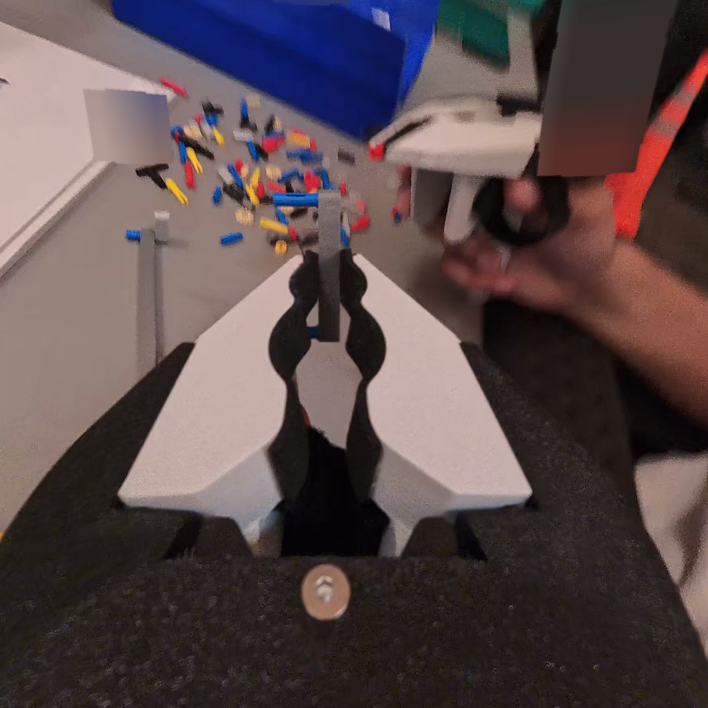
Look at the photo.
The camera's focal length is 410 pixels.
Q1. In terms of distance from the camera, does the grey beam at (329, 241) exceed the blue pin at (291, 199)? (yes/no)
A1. No.

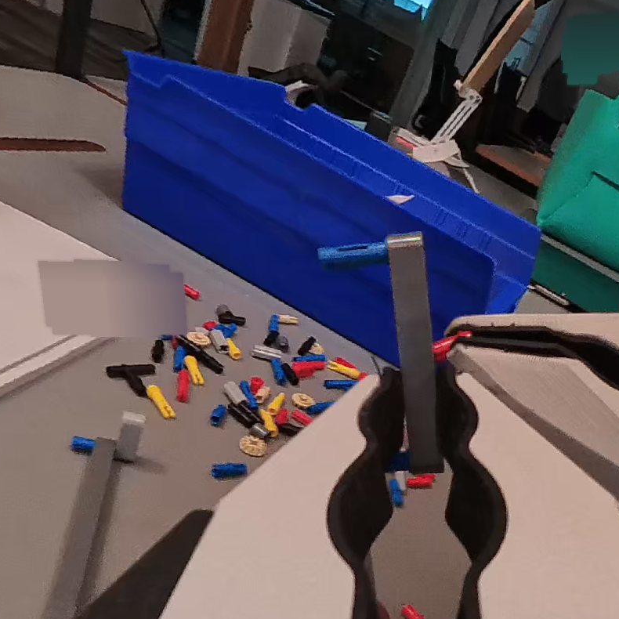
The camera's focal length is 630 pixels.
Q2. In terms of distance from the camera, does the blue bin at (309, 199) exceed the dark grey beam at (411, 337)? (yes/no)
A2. Yes.

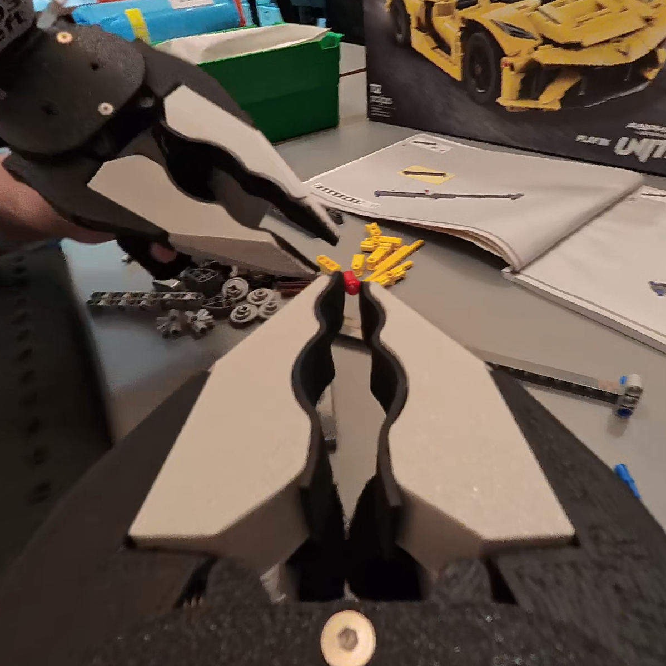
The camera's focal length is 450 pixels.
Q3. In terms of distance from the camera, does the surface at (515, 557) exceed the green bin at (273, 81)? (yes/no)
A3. No.

